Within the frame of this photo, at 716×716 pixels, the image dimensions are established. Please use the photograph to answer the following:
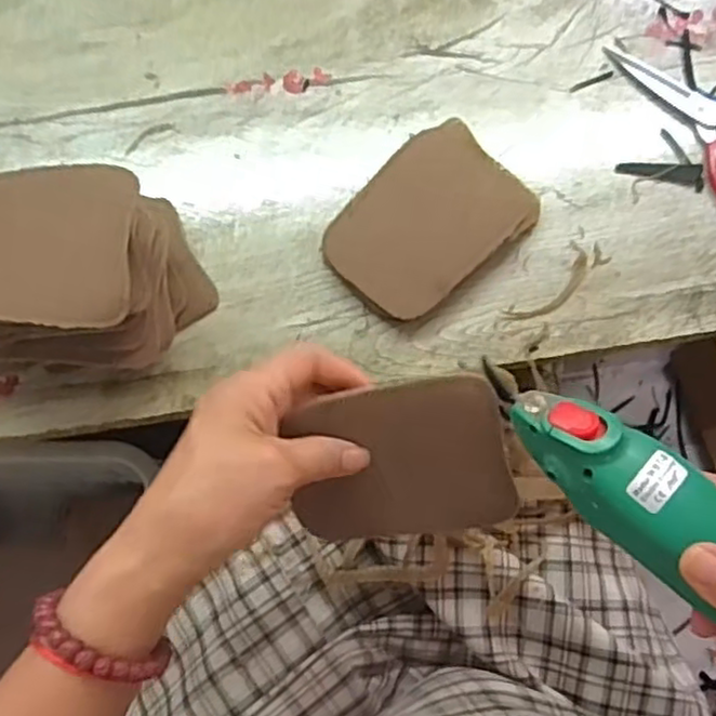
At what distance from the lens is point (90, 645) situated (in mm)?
295

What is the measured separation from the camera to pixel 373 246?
1.534 ft

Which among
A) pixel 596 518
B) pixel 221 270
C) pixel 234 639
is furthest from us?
pixel 221 270

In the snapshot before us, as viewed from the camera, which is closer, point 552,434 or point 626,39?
point 552,434

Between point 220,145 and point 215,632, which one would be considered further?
point 220,145

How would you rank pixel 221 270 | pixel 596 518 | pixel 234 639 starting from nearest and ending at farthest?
pixel 596 518 → pixel 234 639 → pixel 221 270

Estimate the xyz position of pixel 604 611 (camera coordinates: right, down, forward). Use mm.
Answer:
(163, 167, 449)

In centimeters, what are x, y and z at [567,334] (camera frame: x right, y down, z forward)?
(13.4, -1.3, 45.3)

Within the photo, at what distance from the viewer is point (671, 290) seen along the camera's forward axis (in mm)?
456

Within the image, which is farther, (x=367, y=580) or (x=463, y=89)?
(x=463, y=89)

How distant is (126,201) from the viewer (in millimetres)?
413

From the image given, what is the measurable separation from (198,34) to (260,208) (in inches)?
5.54

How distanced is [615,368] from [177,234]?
687 mm

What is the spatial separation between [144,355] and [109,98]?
0.209m

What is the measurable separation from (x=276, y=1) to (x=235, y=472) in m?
0.383

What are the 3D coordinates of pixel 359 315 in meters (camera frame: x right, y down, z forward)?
(0.004, -0.025, 0.471)

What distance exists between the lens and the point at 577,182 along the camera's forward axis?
486mm

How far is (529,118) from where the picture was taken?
50.3 centimetres

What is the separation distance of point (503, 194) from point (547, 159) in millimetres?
50

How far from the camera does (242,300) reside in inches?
19.07

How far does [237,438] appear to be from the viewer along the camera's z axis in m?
0.310

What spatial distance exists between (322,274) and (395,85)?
143mm

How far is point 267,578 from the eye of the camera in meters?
0.457
